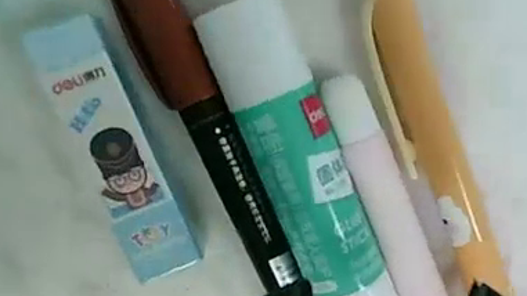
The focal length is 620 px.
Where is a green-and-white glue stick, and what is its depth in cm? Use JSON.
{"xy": [293, 163], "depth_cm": 14.4}
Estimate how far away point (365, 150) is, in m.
0.16
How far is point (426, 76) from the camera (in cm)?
15.2
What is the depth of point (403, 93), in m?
0.15
